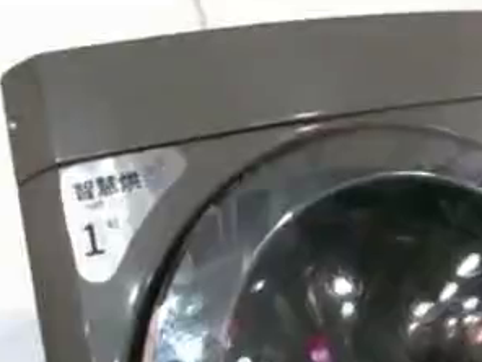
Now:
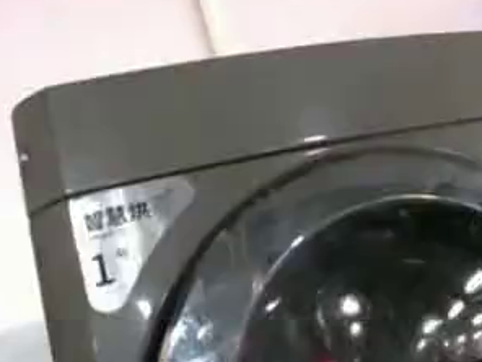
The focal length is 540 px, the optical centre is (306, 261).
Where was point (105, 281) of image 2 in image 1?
[94, 251]
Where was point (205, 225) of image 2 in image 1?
[195, 198]
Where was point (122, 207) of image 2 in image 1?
[113, 178]
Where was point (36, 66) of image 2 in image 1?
[27, 42]
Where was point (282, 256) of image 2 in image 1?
[272, 232]
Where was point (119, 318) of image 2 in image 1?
[109, 290]
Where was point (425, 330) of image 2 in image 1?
[417, 313]
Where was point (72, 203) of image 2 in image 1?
[62, 171]
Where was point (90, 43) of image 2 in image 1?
[82, 20]
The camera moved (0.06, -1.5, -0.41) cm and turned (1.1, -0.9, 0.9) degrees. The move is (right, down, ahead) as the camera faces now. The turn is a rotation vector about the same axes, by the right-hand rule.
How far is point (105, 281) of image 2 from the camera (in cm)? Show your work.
Same point in image 1: (94, 251)
Lens distortion: small
Without the rotation = (94, 251) rotated by (-1.1, 0.9, -0.9) degrees = (104, 265)
Shift in y = 265 − 281 = -16 px
Pixels from centre = 265 − 261 = 4 px
Depth = (focal length × move down − pixels from centre × move ahead) / shift = (540 × (-1.5) − 4 × (-0.41)) / (-16) = (-810 − (-1.64)) / (-16) = -808.36 / (-16) = 50.5 cm
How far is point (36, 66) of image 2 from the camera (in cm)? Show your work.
Same point in image 1: (27, 42)
Lens distortion: small
Without the rotation = (27, 42) rotated by (-1.1, 0.9, -0.9) degrees = (36, 60)
Shift in y = 60 − 66 = -6 px, too small to triangulate
Estimated depth ≈ 140.4 cm
